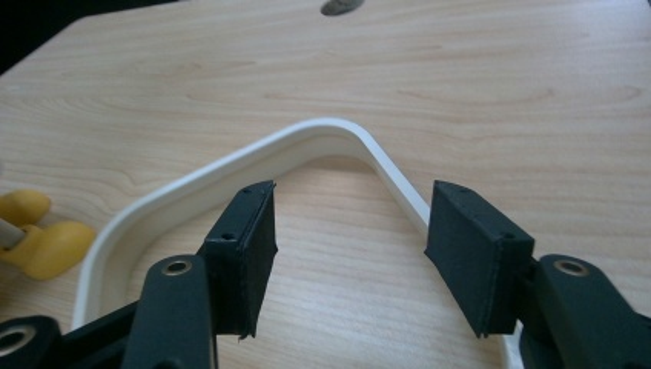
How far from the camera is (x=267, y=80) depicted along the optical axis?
0.305 meters

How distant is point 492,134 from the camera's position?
0.200 meters

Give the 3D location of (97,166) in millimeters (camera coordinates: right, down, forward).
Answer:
(-200, -16, 293)

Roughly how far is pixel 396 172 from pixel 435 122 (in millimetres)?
71

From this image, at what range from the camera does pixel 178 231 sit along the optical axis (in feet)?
0.718

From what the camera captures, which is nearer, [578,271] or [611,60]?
[578,271]

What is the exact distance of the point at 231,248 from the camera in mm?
71

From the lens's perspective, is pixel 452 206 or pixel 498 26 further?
pixel 498 26

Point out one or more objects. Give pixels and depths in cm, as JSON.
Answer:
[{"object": "white handle", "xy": [307, 139], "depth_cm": 20.8}]

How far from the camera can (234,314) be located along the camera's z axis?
7.5 cm

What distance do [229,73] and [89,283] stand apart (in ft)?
0.755

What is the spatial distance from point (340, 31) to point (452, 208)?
28.5cm

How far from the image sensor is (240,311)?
0.244 ft

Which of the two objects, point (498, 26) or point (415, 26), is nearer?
point (498, 26)

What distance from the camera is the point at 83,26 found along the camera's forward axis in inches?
22.72

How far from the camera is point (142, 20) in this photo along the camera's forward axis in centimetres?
51.2

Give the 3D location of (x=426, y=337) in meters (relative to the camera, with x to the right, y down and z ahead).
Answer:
(0.044, 0.066, 0.143)
